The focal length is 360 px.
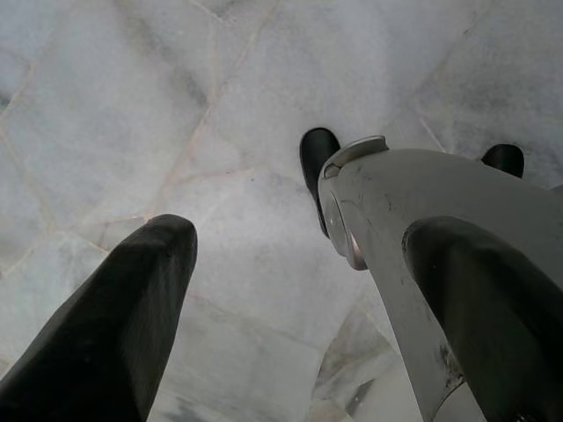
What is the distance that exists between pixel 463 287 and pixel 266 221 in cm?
55.7

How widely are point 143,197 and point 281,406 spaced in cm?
49.8

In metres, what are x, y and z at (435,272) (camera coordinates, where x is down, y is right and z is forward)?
(0.015, 0.038, 0.089)

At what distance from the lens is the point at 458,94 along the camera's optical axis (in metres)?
0.569

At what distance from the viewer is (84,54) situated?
572 mm

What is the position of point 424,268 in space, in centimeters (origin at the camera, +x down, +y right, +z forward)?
(1.5, 3.7, 9.4)

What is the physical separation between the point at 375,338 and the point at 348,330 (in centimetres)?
5.4

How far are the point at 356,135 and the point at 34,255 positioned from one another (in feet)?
2.052

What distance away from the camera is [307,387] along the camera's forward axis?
0.710 m

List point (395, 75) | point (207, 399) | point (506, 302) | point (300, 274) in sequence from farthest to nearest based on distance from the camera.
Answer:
point (207, 399), point (300, 274), point (395, 75), point (506, 302)

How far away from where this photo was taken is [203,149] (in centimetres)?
60.2

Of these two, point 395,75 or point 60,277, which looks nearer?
point 395,75

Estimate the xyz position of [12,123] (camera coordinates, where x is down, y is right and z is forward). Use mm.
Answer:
(-150, -462, 602)

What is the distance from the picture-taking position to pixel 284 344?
0.690 m

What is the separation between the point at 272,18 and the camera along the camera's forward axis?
1.808 ft

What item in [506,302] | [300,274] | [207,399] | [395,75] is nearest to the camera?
[506,302]

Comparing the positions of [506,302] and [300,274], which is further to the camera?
[300,274]

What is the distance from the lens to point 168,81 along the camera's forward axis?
578mm

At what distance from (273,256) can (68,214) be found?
377mm

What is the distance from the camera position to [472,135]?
22.96 inches

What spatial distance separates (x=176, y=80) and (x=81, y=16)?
175mm

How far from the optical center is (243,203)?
0.623 meters

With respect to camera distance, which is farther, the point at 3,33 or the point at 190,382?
the point at 190,382
